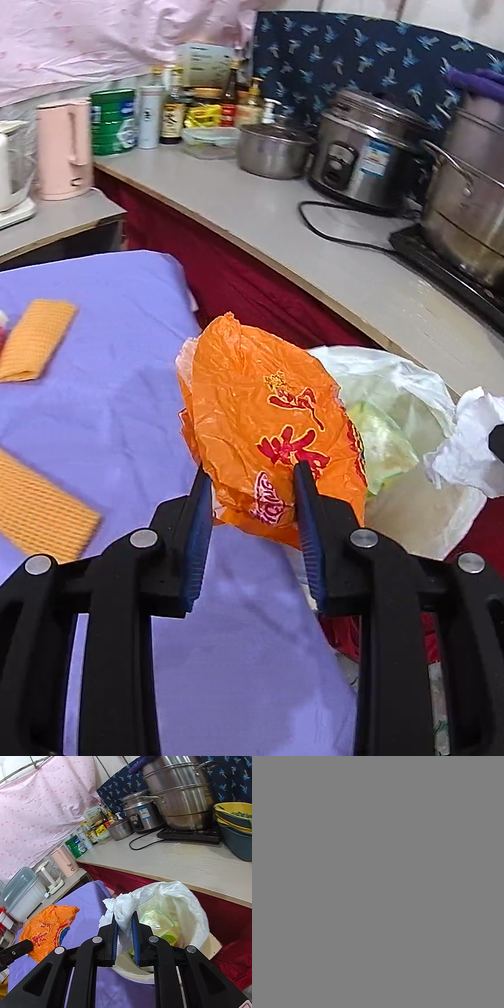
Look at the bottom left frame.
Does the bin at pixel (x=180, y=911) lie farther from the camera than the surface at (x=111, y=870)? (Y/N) N
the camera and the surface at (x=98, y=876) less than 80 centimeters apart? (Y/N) N
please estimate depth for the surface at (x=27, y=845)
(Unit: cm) 76.9 centimeters
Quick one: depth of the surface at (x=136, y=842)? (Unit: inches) 26.0 inches
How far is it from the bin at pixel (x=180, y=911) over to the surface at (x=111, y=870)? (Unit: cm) 60.8 centimeters
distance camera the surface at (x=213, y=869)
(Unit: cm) 27.9 centimeters
